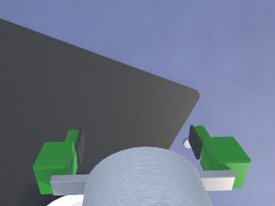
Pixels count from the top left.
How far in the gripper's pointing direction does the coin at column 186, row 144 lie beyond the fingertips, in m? 0.125 m ahead.
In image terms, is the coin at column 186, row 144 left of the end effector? no
